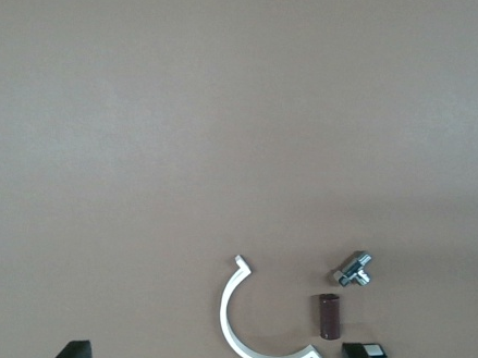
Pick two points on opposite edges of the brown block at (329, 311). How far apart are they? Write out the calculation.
Actual span ≈ 6.6 cm
Edges: (329, 294), (329, 340)
Span in pixels = 340 - 294 = 46 px
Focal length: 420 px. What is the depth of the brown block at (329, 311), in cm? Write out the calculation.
Distance from the camera = focal length · actual span / span in pixels = 420 · 6.6 / 46 = 60.3 cm
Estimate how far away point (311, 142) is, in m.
0.605
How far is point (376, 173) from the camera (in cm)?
61.0
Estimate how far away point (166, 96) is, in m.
0.597
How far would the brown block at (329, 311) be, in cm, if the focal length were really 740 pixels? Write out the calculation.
Distance from the camera = focal length · actual span / span in pixels = 740 · 6.6 / 46 = 106.2 cm
